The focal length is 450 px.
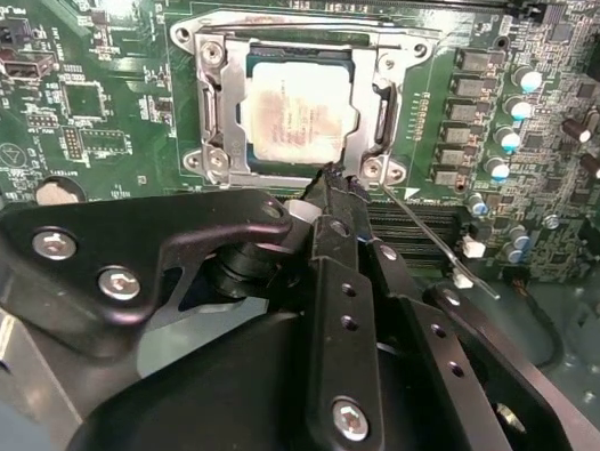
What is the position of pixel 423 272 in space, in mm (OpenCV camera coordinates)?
(67, 25, 243)

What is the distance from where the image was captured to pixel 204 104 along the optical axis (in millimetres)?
188

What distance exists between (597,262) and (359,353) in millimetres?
204

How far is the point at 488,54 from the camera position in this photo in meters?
0.174

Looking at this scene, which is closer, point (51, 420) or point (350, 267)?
point (51, 420)

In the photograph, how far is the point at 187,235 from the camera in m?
0.088

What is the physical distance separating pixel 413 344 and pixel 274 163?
13.1 cm

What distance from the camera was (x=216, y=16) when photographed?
0.172 meters

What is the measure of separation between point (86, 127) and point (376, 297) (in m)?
0.159

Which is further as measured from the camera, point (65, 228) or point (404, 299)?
point (404, 299)

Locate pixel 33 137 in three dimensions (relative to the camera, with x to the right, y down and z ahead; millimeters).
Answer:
(-121, -40, 204)

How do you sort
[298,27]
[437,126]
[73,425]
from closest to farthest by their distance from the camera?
[73,425], [298,27], [437,126]

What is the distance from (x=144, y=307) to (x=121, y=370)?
1.0 centimetres

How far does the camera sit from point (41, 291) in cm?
6.4

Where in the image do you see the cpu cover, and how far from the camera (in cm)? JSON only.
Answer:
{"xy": [234, 104], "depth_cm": 18.6}

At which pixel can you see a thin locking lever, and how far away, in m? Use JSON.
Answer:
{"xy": [434, 239], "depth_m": 0.221}

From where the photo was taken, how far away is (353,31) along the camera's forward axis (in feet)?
0.571

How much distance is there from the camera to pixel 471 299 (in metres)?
0.237

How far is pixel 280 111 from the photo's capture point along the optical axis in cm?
18.6
